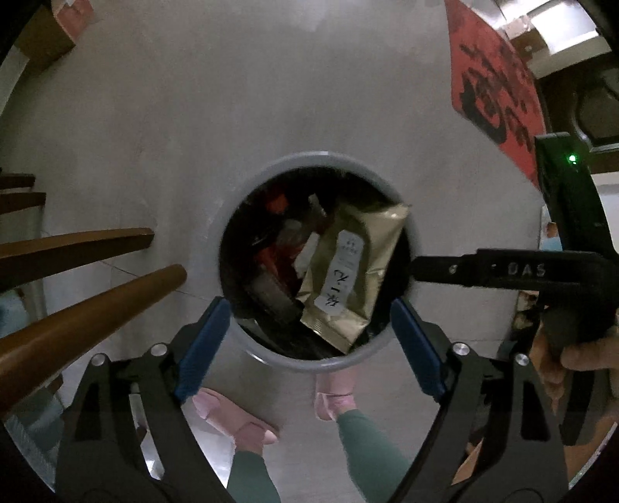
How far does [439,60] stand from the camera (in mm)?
500

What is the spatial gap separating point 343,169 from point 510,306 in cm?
76.3

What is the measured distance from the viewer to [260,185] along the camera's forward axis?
22.4 centimetres

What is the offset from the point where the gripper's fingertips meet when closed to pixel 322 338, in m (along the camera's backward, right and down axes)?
(-0.148, 0.014, 0.085)

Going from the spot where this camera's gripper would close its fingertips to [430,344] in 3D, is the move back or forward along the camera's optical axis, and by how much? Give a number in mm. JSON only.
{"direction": "back", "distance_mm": 57}

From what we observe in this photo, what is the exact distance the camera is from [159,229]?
42.7 cm

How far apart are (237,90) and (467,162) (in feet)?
1.97

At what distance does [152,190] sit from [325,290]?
0.42 m

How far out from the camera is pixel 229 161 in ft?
1.46

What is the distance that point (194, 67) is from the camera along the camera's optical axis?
0.42 metres

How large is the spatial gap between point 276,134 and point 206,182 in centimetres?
17.3

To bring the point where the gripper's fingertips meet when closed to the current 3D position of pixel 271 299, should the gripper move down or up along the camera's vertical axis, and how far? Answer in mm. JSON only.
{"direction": "down", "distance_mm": 33}

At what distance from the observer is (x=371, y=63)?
46.5cm

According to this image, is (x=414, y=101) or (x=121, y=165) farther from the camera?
(x=414, y=101)

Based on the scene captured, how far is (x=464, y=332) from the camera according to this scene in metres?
0.53

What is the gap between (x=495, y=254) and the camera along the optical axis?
0.09 m

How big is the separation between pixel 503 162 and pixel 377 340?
0.71 meters

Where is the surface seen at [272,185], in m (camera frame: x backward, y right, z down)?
(-0.244, -0.040, -0.060)

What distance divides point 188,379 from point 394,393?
0.65 meters

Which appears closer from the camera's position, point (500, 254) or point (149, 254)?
point (500, 254)

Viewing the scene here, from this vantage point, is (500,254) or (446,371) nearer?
(446,371)

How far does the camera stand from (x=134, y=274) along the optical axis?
0.42 metres

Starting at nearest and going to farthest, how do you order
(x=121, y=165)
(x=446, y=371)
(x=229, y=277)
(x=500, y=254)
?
(x=446, y=371) → (x=500, y=254) → (x=229, y=277) → (x=121, y=165)

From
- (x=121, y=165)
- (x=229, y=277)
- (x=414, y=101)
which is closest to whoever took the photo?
(x=229, y=277)

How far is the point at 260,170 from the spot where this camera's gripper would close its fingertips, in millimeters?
146

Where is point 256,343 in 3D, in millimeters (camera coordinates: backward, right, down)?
(-229, -57, 106)

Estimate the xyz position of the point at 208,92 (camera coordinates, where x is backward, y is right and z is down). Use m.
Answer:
(-0.429, -0.233, -0.343)
